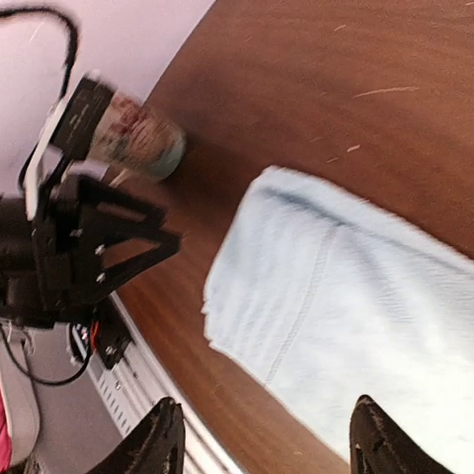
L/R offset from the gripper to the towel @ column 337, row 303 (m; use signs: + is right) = 0.056
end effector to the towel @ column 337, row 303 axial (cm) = 14.0
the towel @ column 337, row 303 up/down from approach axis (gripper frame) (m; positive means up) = -0.058
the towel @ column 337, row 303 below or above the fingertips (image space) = above
